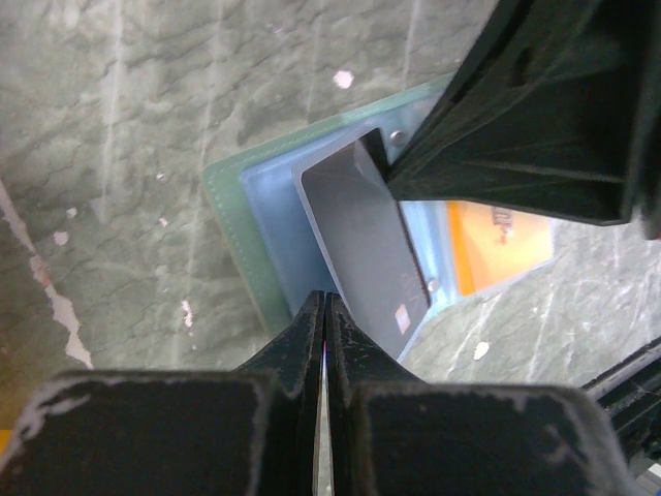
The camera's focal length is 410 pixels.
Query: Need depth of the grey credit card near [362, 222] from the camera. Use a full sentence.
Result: The grey credit card near [362, 222] sits 154 mm from the camera.
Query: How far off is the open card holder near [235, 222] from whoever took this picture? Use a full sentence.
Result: The open card holder near [235, 222] sits 148 mm from the camera.
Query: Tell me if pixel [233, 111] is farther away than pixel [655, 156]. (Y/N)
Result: Y.
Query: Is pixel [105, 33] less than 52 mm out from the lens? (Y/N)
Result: N.
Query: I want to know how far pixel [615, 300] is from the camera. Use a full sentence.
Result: Judging by eye, pixel [615, 300] is 268 mm from the camera.
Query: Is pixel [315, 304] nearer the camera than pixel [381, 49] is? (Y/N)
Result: Y.
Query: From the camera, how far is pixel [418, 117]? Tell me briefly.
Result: Pixel [418, 117] appears at a camera distance of 167 mm.
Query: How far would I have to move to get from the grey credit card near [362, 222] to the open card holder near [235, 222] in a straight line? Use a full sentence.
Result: A string stretched from the grey credit card near [362, 222] to the open card holder near [235, 222] would measure 47 mm.
